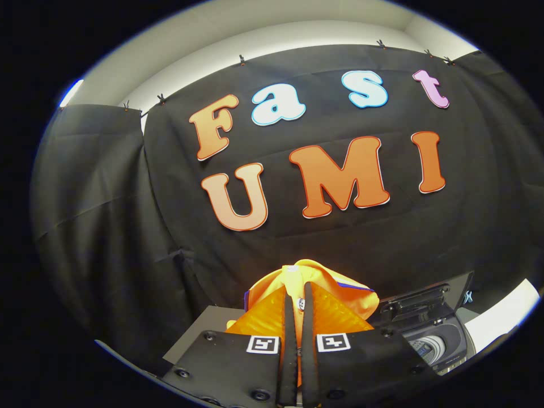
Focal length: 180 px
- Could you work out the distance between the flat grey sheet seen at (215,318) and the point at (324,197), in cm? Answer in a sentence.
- The distance separating the flat grey sheet seen at (215,318) and the point at (324,197) is roughly 65.9 centimeters.
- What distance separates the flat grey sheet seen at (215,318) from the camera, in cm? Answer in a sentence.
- Along the camera's viewing axis, the flat grey sheet seen at (215,318) is 44.5 centimeters out.
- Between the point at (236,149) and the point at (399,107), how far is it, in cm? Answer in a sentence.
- The Euclidean distance from the point at (399,107) to the point at (236,149) measures 79.0 centimeters.
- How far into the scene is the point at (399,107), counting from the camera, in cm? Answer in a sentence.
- From where the picture was taken, the point at (399,107) is about 55.1 centimeters away.
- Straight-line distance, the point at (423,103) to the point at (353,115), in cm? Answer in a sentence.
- Between the point at (423,103) and the point at (353,115), the distance is 41.9 centimeters.
